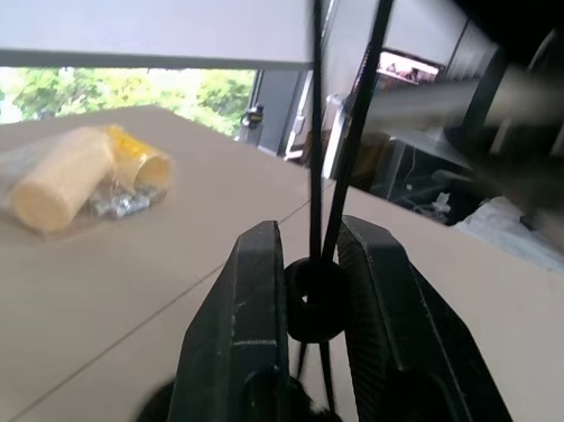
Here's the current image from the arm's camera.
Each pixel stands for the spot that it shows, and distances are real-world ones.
### How far would I have to move to get from the spot at (84,252) to the spot at (93,346) in a straight line?
0.11 m

### How far would I have to move to get from the spot at (37,414) to the spot at (488,374) in a straight line?
0.25 m

### How far would I have to move to get from the spot at (338,268) to the spot at (20,200) in a straight line?
0.35 m

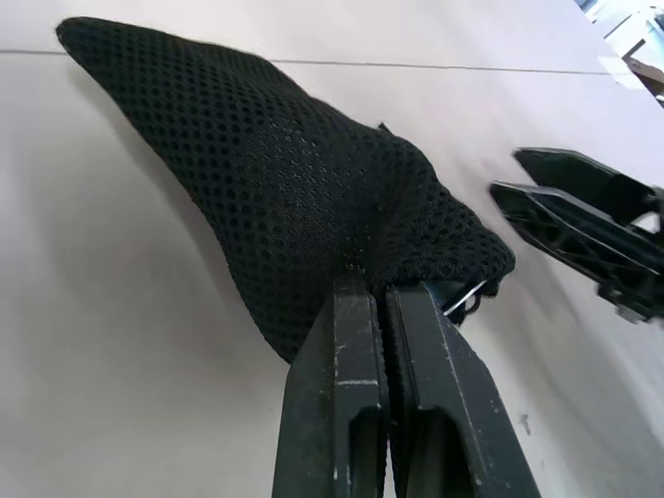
### How far would I have to move to get from the spot at (82,114) to the spot at (220,303) in a straight line?
0.08 m

### How far would I have to move to get from the spot at (272,132) to the spot at (108,266) in a straight line?
0.06 m

### How far would I have to move to get from the spot at (199,138) to the spot at (203,475) in a straight line?
0.09 m

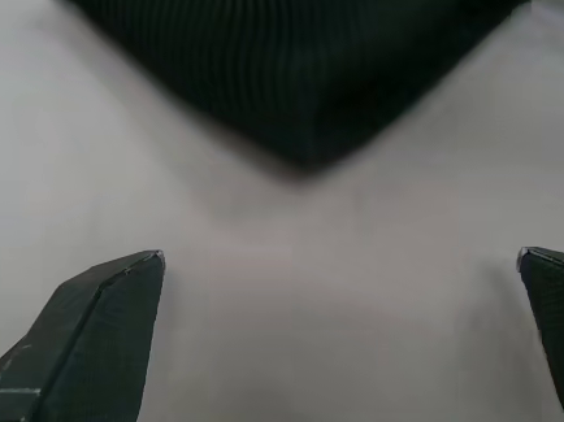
### How far would I have to move to get from the spot at (247,46) to the spot at (147,348) in a straight line?
0.09 m

### How far would I have to move to get from the spot at (469,308) to the spot at (234,107) in a straight line?
0.08 m

### How far would I have to move to get from the spot at (329,199) to the spot at (259,66) in a straight line?
0.04 m

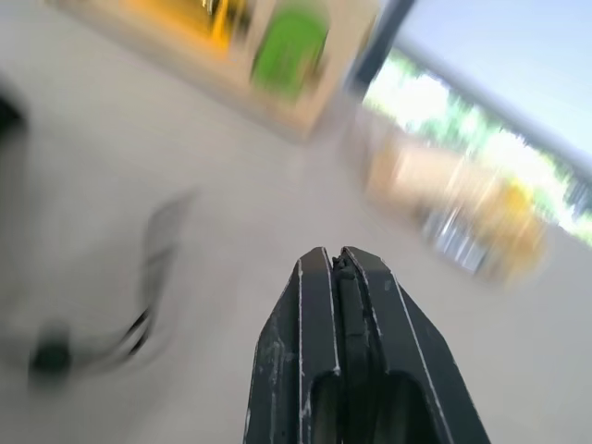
### How far would I have to move to get from the spot at (276,53) to the spot at (348,307) in a straight line?
0.27 m

### How far would I have to move to get from the spot at (336,339) to the spot at (288,306) in a straight line?
0.01 m

### How far would I have to move to get from the spot at (303,136) to the spot at (349,293) in a straight line?
0.31 m

